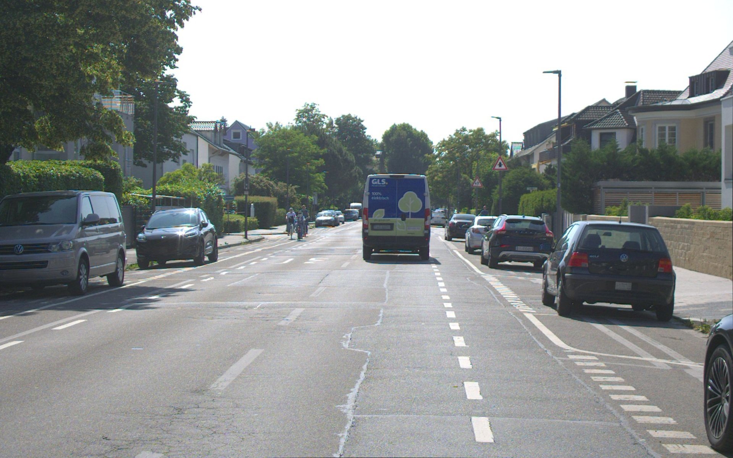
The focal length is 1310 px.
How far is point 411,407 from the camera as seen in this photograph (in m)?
10.0

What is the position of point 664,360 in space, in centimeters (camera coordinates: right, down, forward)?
(320, 144, 1393)

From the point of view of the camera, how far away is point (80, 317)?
17.9m

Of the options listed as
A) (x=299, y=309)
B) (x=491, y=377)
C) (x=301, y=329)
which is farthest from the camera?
(x=299, y=309)

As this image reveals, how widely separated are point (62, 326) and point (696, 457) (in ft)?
33.1

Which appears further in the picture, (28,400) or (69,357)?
(69,357)

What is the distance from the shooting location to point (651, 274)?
1886cm

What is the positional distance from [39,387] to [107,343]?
11.2 ft

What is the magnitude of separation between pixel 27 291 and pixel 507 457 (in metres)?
16.2

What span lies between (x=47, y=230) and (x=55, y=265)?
84cm

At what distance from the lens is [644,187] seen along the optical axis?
55.9m

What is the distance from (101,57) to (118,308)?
14.0 meters

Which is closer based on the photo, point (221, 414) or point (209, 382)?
point (221, 414)

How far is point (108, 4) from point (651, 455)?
2026cm

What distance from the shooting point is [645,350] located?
14.8 m

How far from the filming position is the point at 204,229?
36.9m

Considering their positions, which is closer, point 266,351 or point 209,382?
point 209,382

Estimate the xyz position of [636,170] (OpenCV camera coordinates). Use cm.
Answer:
(1167, -229, 5610)

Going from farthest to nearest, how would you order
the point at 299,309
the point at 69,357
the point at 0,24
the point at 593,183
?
the point at 593,183, the point at 0,24, the point at 299,309, the point at 69,357

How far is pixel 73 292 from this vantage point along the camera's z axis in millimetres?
23729

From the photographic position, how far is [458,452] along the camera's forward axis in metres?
8.22

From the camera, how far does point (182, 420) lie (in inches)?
370

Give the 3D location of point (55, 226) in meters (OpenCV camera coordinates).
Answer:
(-5.51, 0.04, 23.34)
